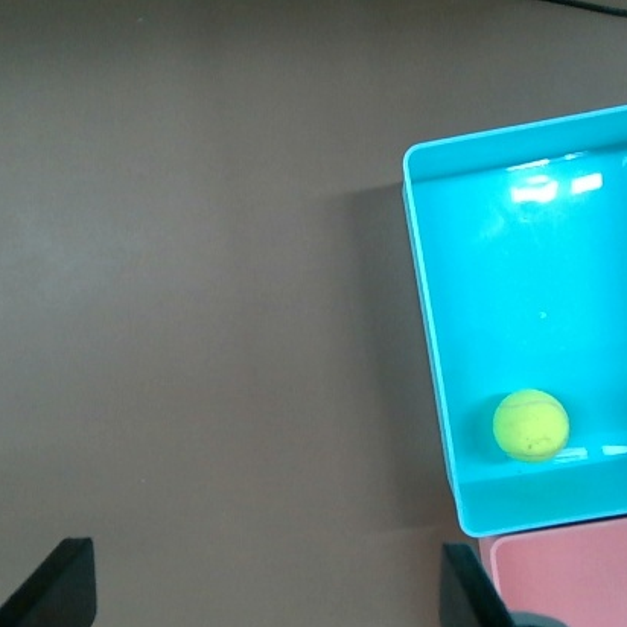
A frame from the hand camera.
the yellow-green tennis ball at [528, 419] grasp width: 6.3cm.
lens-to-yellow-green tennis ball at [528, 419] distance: 51.1cm.
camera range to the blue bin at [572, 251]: 56.0cm.
